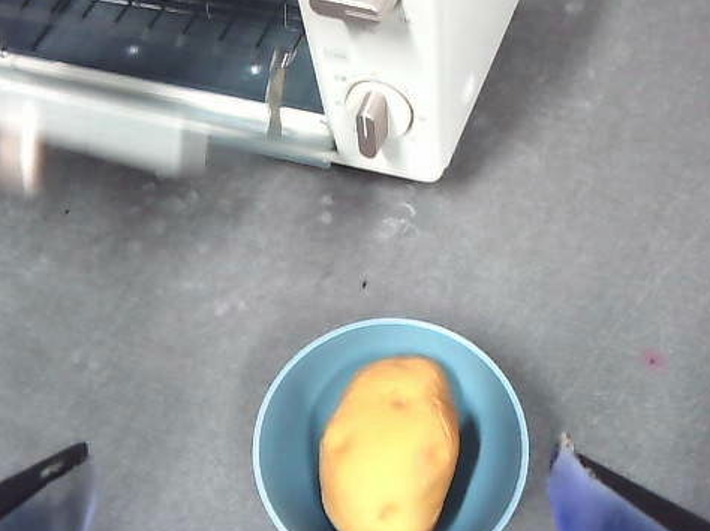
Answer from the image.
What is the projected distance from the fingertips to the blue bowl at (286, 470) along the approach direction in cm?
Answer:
15.9
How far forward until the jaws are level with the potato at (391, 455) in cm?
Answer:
13.6
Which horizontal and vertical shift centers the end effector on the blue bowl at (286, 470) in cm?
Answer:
left: 1.6; down: 10.5
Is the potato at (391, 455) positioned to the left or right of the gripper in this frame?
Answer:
right
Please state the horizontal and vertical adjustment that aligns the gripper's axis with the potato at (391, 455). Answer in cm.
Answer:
right: 3.0; down: 8.2
